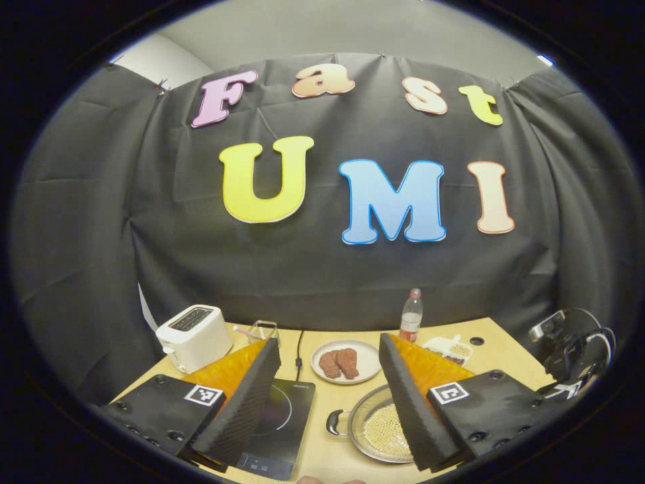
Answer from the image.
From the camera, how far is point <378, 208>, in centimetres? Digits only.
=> 65.3
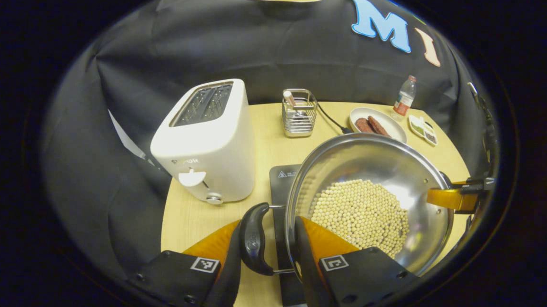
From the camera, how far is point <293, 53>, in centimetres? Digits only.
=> 37.2
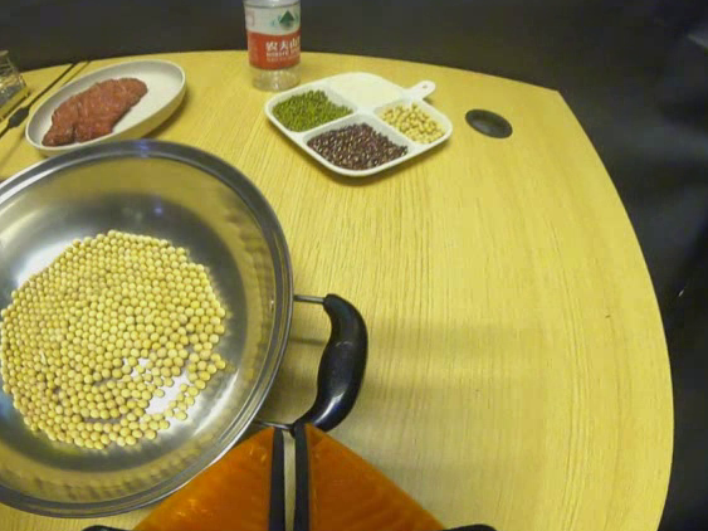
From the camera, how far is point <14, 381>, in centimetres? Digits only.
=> 18.9
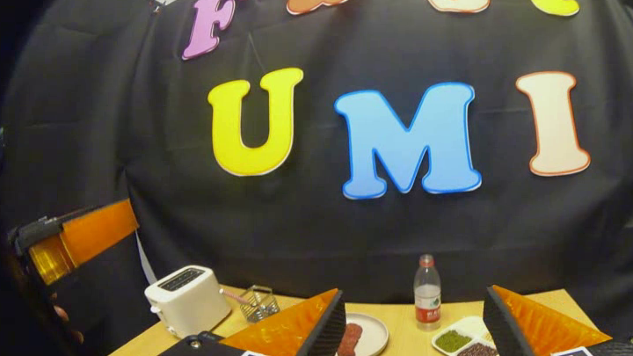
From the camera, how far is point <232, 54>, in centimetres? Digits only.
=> 79.6
